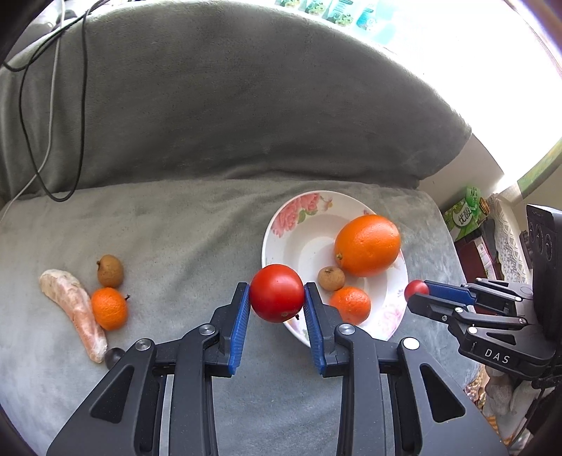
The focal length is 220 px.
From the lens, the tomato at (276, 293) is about 10.5cm away.
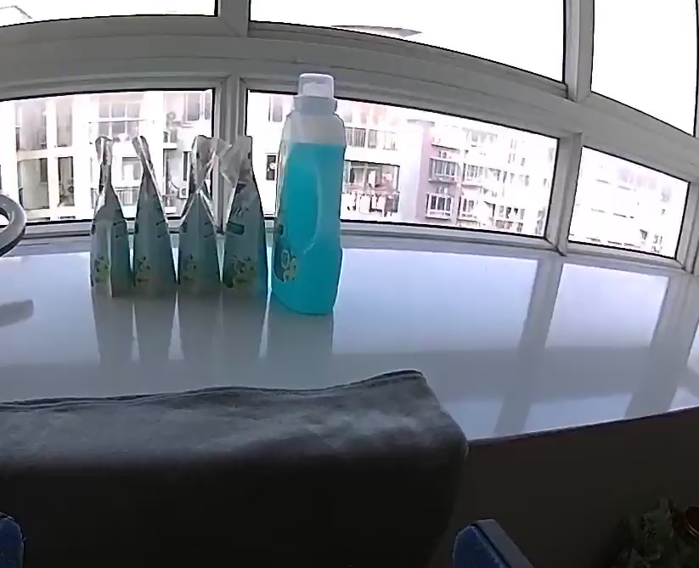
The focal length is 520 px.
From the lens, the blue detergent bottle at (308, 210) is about 65.4cm away.
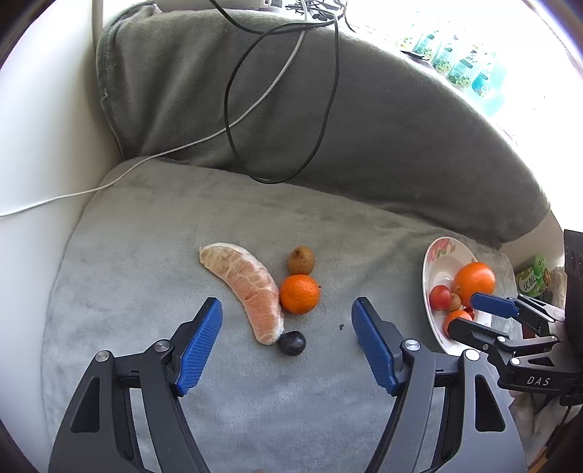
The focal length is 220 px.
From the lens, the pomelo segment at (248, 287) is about 19.7cm away.
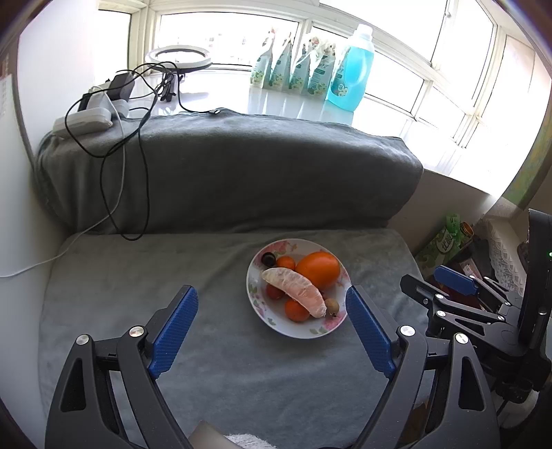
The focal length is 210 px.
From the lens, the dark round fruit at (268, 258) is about 34.0cm away.
